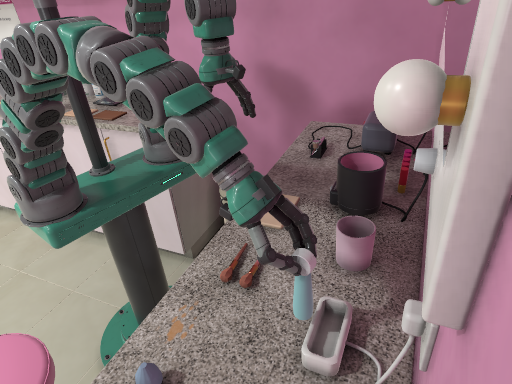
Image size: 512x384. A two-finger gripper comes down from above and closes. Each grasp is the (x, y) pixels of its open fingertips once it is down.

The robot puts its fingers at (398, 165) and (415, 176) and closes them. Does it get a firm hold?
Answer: Yes

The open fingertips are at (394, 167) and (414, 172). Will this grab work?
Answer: Yes

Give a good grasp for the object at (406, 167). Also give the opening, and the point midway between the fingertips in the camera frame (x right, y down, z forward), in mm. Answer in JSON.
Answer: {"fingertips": [[396, 172], [412, 174]], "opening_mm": 42, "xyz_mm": [417, -51, 995]}

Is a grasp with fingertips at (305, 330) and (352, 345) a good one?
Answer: Yes

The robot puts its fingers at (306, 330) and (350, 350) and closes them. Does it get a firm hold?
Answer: Yes

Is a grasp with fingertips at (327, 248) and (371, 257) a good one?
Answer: No

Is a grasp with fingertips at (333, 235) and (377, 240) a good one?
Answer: Yes

